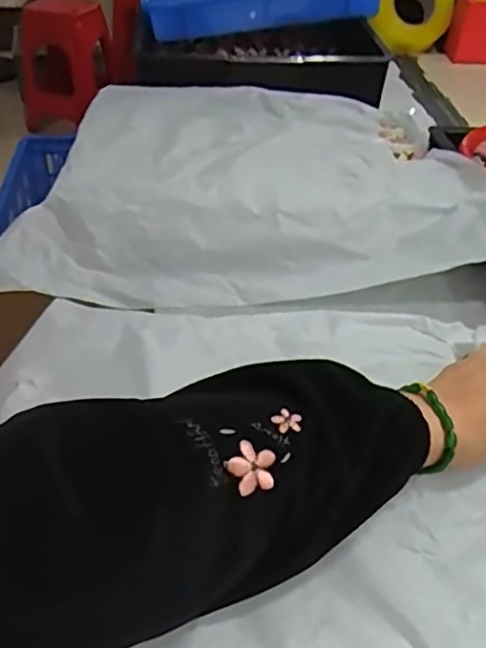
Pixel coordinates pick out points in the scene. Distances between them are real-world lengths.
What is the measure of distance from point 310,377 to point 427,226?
317mm

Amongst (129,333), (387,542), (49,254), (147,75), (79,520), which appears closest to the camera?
(79,520)

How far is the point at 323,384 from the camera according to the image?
1.099 feet

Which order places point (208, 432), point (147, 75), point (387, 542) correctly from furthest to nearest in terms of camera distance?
point (147, 75) > point (387, 542) > point (208, 432)

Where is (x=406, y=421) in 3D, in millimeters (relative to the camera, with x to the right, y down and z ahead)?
(87, 52, 331)

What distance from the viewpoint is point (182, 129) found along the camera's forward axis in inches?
27.97

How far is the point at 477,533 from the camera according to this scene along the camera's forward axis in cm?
35.5

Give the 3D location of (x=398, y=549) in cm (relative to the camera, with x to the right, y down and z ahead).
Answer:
(8.7, 12.6, 34.5)

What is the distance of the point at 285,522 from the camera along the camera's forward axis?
29.5cm

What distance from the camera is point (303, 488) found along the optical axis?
0.975ft

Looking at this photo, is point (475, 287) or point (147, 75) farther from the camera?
point (147, 75)

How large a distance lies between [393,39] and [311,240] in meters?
0.823

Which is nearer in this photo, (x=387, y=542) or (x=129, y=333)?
(x=387, y=542)

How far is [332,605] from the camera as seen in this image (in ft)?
1.054

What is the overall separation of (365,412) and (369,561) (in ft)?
0.283

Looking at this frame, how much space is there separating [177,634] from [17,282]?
33.7 centimetres

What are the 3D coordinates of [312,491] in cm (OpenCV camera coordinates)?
(3.4, 8.2, 30.1)

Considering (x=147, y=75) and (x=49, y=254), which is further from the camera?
(x=147, y=75)

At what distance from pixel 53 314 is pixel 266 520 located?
0.289 metres

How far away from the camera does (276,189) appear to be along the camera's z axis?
58.9 centimetres

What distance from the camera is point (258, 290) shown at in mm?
581

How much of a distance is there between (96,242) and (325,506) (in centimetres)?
35.8

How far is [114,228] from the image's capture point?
571 mm
